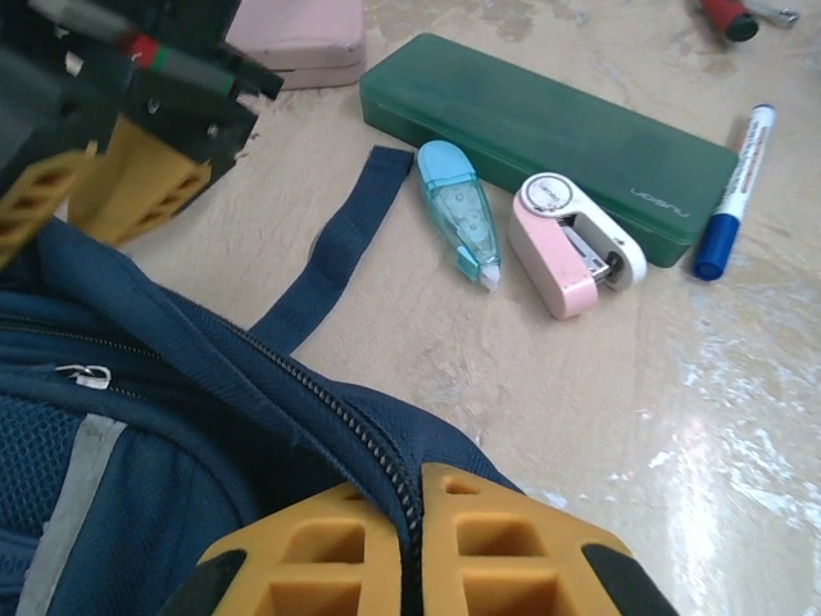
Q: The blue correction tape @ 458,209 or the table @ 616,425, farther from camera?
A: The blue correction tape
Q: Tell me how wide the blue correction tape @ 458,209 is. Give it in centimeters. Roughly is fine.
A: 3cm
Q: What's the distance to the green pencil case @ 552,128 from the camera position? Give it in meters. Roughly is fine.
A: 0.26m
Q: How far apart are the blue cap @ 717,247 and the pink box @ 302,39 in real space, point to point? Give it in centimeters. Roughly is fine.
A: 26cm
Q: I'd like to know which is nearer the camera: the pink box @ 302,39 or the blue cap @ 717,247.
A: The blue cap
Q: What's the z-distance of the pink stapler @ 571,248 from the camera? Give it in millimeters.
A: 217mm
